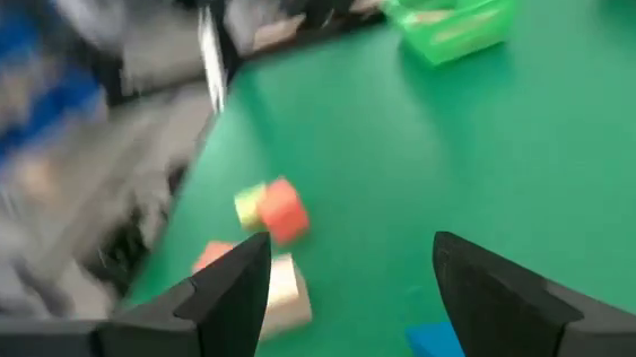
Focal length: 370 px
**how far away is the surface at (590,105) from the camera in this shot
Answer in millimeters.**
Depth: 288 mm.

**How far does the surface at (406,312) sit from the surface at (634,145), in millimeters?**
192 mm

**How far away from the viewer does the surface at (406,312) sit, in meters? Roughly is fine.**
I'd estimate 0.21 m.

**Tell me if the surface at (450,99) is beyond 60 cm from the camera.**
No

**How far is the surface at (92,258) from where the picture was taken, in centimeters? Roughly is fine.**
Somewhere near 28 cm.

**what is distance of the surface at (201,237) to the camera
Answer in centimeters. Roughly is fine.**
Its depth is about 32 cm.

